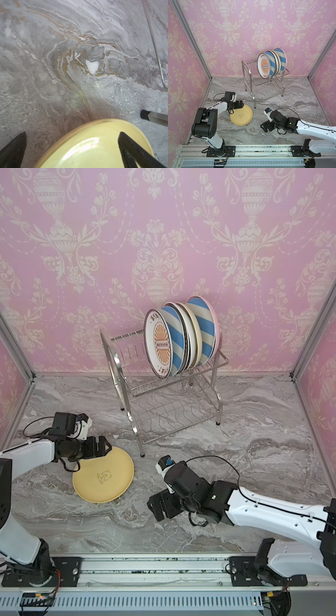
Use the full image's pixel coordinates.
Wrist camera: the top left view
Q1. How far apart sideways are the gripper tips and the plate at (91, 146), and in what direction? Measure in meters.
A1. 0.027 m to the right

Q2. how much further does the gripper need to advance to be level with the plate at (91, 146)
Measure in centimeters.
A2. Around 1.5 cm

